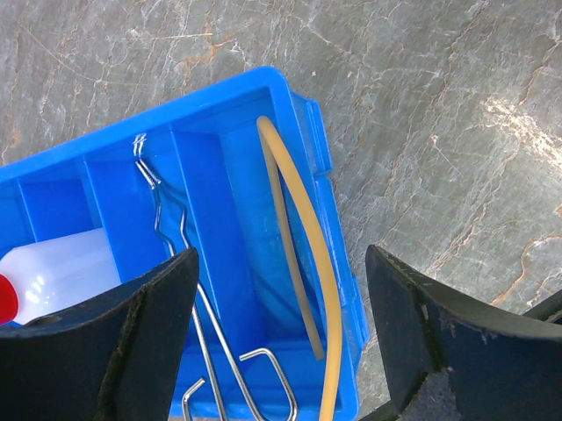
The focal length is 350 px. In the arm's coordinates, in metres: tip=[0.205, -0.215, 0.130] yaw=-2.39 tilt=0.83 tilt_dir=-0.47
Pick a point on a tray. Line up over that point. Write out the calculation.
Tray: pixel (329, 219)
Where the gripper would land: (340, 219)
Offset right in the picture ~ 0.008 m (measured parallel to the ground, though from here the point appears left of the landing spot)
Offset up in the picture ~ 0.008 m
Picture right, in the arm's axes = (cos(yaw), sin(yaw)) = (cos(-2.39), sin(-2.39)) = (-0.731, -0.683)
Picture up, in the arm's axes = (-sin(yaw), cos(yaw)) = (0.683, -0.731)
Move = offset right * picture right + offset up * picture up = 0.008 * (-0.731, -0.683) + 0.008 * (0.683, -0.731) = (0.000, -0.011) m
Goal = tip + move = (0.205, -0.215) + (0.000, -0.011) = (0.205, -0.226) m
Length of the move = sqrt(0.000**2 + (-0.011)**2) = 0.011 m
Lined up before the move (within 0.02 m)? 0.011 < 0.02, so yes
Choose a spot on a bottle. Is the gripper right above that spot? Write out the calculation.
Bottle: pixel (53, 267)
Where the gripper would land: (340, 219)
Offset right in the picture ~ -0.181 m
Offset up in the picture ~ -0.029 m
Picture right, in the arm's axes = (cos(yaw), sin(yaw)) = (cos(-2.39), sin(-2.39)) = (-0.731, -0.683)
Picture up, in the arm's axes = (-sin(yaw), cos(yaw)) = (0.683, -0.731)
Move = offset right * picture right + offset up * picture up = -0.181 * (-0.731, -0.683) + (-0.029) * (0.683, -0.731) = (0.113, 0.145) m
Goal = tip + move = (0.205, -0.215) + (0.113, 0.145) = (0.318, -0.070) m
Length of the move = sqrt(0.113**2 + 0.145**2) = 0.184 m
Lined up (within 0.02 m)? 0.184 >= 0.02, so no
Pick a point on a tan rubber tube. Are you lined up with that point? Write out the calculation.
Tan rubber tube: pixel (291, 254)
Where the gripper would land: (340, 219)
Offset right in the picture ~ -0.036 m
Offset up in the picture ~ -0.028 m
Picture right, in the arm's axes = (cos(yaw), sin(yaw)) = (cos(-2.39), sin(-2.39)) = (-0.731, -0.683)
Picture up, in the arm's axes = (-sin(yaw), cos(yaw)) = (0.683, -0.731)
Move = offset right * picture right + offset up * picture up = -0.036 * (-0.731, -0.683) + (-0.028) * (0.683, -0.731) = (0.007, 0.045) m
Goal = tip + move = (0.205, -0.215) + (0.007, 0.045) = (0.212, -0.170) m
Length of the move = sqrt(0.007**2 + 0.045**2) = 0.046 m
Lined up (within 0.02 m)? 0.046 >= 0.02, so no
